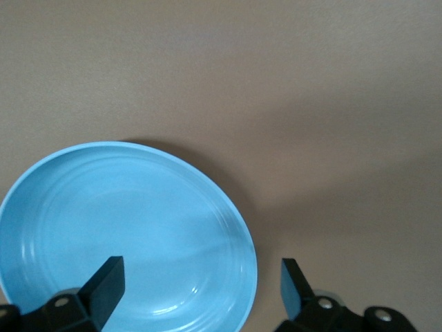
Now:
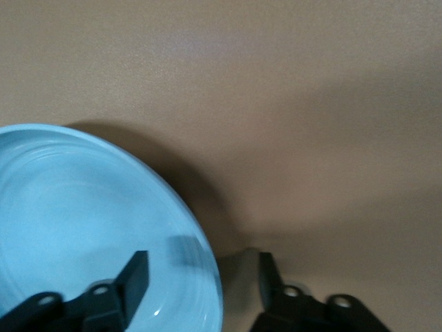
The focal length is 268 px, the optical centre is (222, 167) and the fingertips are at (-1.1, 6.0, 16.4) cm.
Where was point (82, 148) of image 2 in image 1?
[135, 159]
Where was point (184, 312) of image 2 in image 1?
[221, 285]
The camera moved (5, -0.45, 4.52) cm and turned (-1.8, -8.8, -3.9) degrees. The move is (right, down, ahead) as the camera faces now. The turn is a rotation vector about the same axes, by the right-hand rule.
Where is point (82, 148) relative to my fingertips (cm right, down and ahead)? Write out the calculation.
Match in image 1: (135, 159)
Lens distortion: small
Corrected for the turn = (135, 159) rotated by (1.8, 8.8, 3.9) degrees = (180, 147)
Shift in x = 180 - 82 = 98 px
Pixels from centre = 180 - 222 = -42 px
Depth = (focal length * move right - pixels from centre * move ahead) / shift = (268 * 5 - (-42) * 4.52) / 98 = (1340 - (-189.84)) / 98 = 1529.84 / 98 = 15.6 cm
Right of the camera = (x - centre x) * depth / focal length = (82 - 222) * 15.6 / 268 = -8.1 cm
Down from the camera = (y - centre y) * depth / focal length = (148 - 167) * 15.6 / 268 = -1.1 cm
Offset = (right, down, depth) - fingertips = (-8.1, -1.1, 15.6) - (-1.1, 6.0, 16.4) = (-7.0, -7.1, -0.8) cm
Would closing now pinch that exact spot? no
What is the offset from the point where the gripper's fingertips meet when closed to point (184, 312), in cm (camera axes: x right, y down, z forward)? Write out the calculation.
Match in image 1: (221, 285)
Lens distortion: small
Corrected for the turn = (221, 285) rotated by (1.8, 8.8, 3.9) degrees = (254, 277)
Shift in x = 254 - 184 = 70 px
Pixels from centre = 254 - 222 = 32 px
Depth = (focal length * move right - pixels from centre * move ahead) / shift = (268 * 5 - 32 * 4.52) / 70 = (1340 - 144.64) / 70 = 1195.36 / 70 = 17.1 cm
Right of the camera ~ -2.5 cm
Down from the camera ~ 9.4 cm
Offset = (right, down, depth) - fingertips = (-2.5, 9.4, 17.1) - (-1.1, 6.0, 16.4) = (-1.4, 3.4, 0.7) cm
Would closing now pinch that exact spot? no
